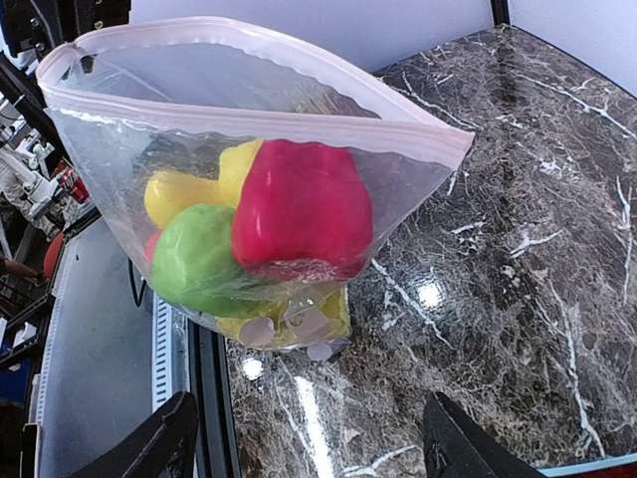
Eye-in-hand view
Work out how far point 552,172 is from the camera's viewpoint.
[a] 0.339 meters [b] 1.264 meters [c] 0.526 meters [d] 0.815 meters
[a] 0.339 meters
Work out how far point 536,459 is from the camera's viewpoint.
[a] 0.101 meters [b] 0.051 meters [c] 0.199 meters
[c] 0.199 meters
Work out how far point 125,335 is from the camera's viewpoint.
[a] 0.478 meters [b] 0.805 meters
[a] 0.478 meters
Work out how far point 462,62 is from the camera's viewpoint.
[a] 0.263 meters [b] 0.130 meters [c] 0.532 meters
[c] 0.532 meters
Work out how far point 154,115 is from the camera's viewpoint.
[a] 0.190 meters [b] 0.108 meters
[b] 0.108 meters
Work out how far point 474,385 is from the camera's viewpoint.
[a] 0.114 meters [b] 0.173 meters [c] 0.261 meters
[c] 0.261 meters
